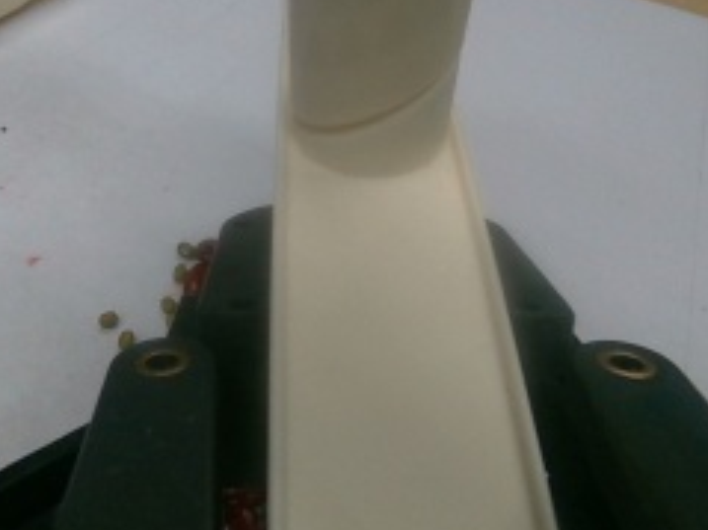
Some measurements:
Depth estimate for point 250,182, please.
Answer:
Around 21.2cm.
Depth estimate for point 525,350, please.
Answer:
Around 8.1cm.
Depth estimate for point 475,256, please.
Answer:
Around 8.8cm.
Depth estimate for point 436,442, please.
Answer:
Around 7.2cm.
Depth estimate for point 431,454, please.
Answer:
Around 7.1cm.
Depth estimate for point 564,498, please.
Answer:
Around 7.2cm.
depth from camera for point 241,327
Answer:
Around 8.1cm.
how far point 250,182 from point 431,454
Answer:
Around 15.6cm.
